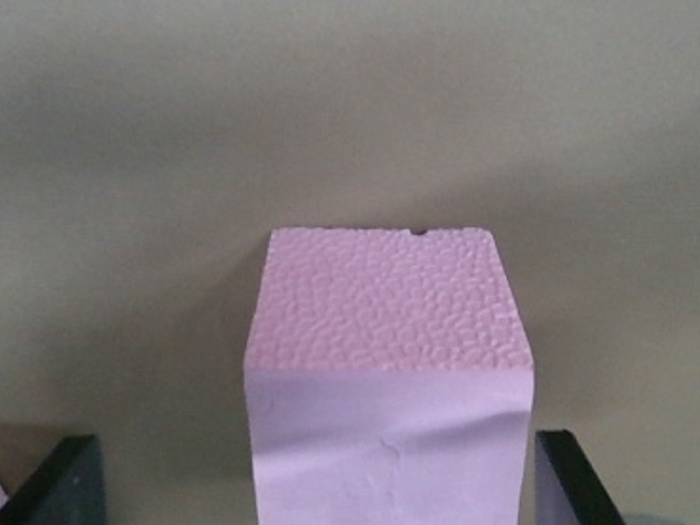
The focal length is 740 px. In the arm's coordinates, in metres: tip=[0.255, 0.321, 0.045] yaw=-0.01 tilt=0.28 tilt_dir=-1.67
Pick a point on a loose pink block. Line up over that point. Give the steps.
Loose pink block: pixel (391, 421)
Going straight down, the gripper lands at: (320, 444)
Offset right in the image ≈ 0.016 m
Offset up in the image ≈ 0.014 m
Image right, in the arm's axes = (cos(yaw), sin(yaw)) = (cos(-0.01), sin(-0.01)) = (1.000, -0.010)
Image up, in the arm's axes = (-sin(yaw), cos(yaw)) = (0.010, 1.000)
Move = offset right × image right + offset up × image up = 0.016 × (1.000, -0.010) + 0.014 × (0.010, 1.000) = (0.016, 0.014) m
Goal = tip + move = (0.255, 0.321) + (0.016, 0.014) = (0.271, 0.335) m
Distance to move = √(0.016² + 0.014²) = 0.021 m
Already lined up (within 0.02 m)? 0.021 ≥ 0.02, so no
